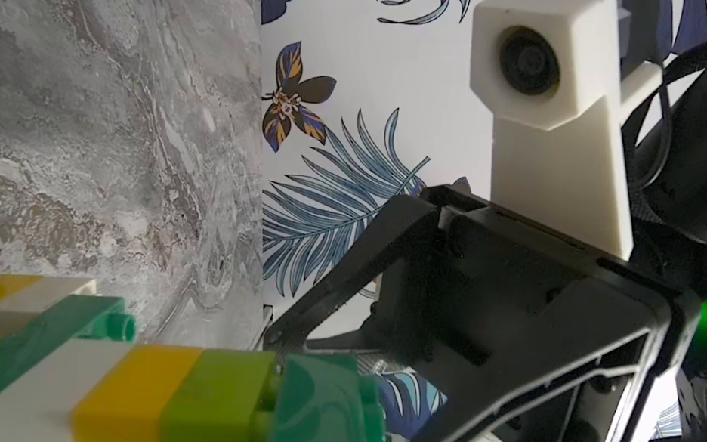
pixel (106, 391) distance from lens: 0.109 m.
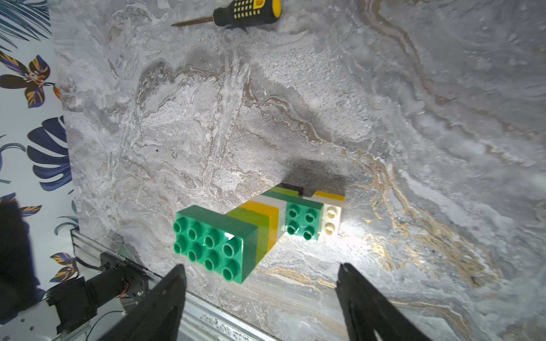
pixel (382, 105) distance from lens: 0.191 m.
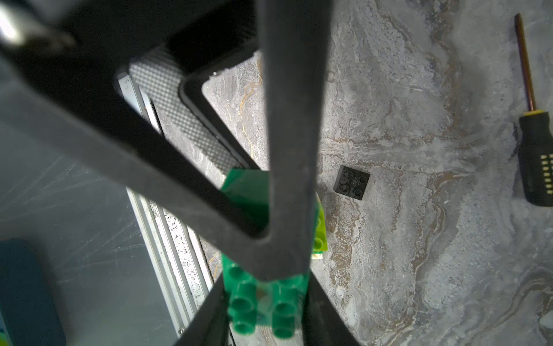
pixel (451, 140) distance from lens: 0.230 m.
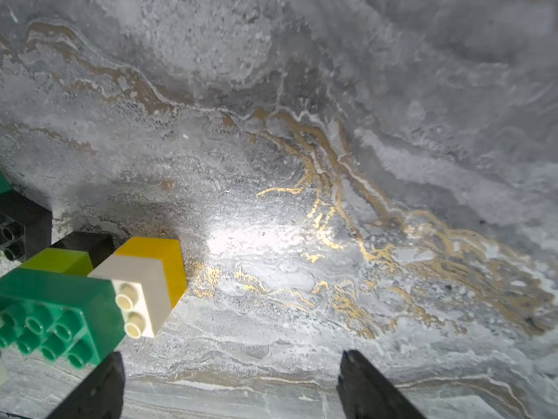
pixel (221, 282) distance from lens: 0.157 m.
